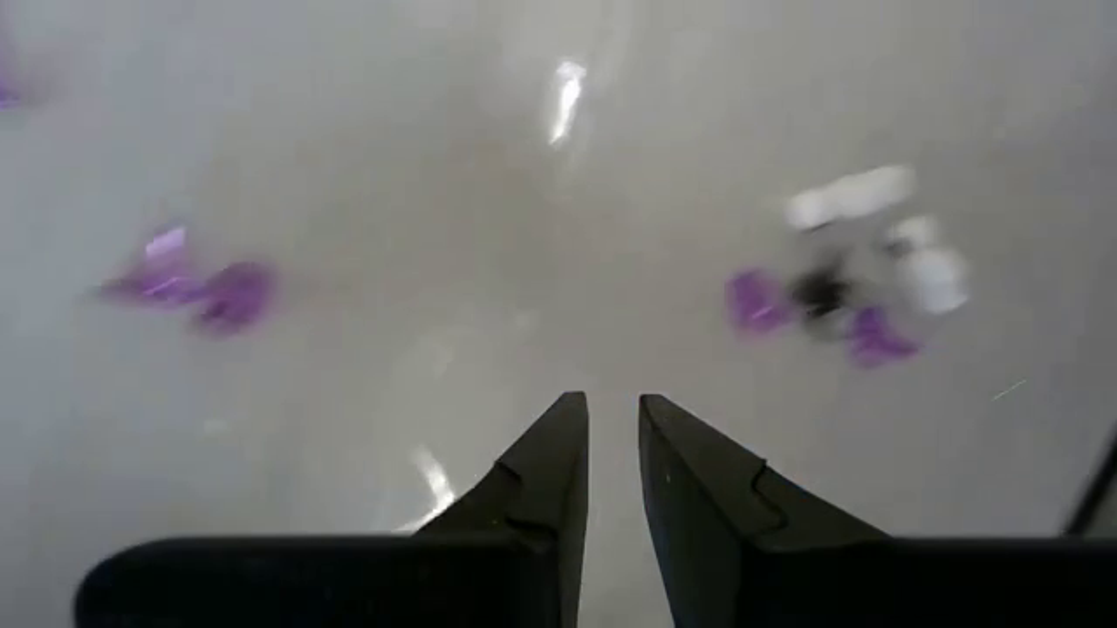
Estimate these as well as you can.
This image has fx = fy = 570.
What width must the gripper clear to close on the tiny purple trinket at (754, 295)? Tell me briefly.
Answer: About 20 millimetres, judging by the image.
